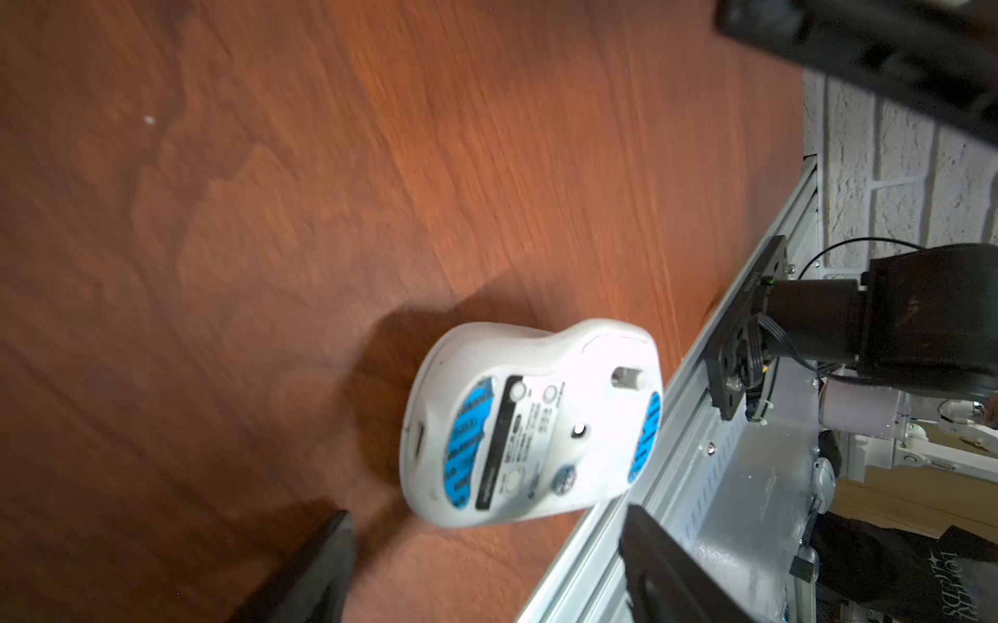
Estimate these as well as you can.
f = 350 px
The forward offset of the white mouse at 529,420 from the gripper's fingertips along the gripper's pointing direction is 1.1 centimeters.
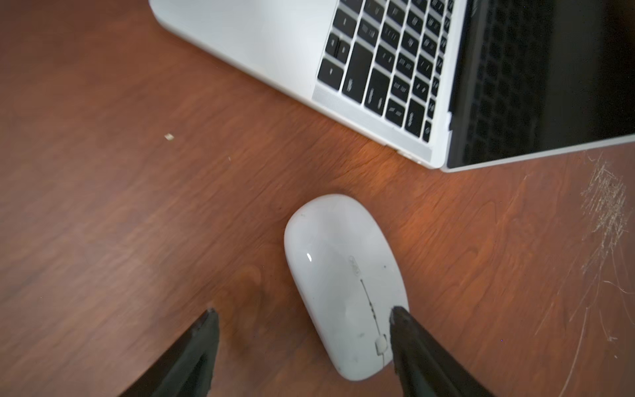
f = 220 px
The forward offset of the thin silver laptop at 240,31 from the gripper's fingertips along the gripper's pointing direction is 9.4 centimeters.
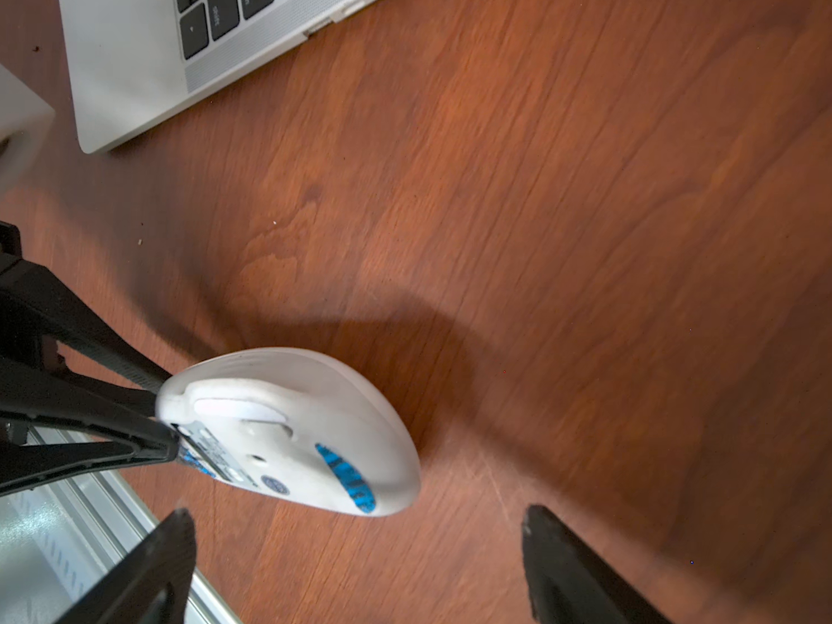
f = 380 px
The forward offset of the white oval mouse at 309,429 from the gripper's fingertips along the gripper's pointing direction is 2.6 centimeters.
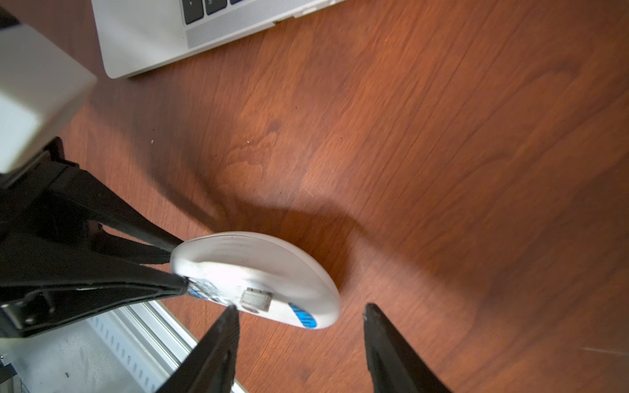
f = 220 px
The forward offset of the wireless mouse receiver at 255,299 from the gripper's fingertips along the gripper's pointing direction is 2.0 centimeters.
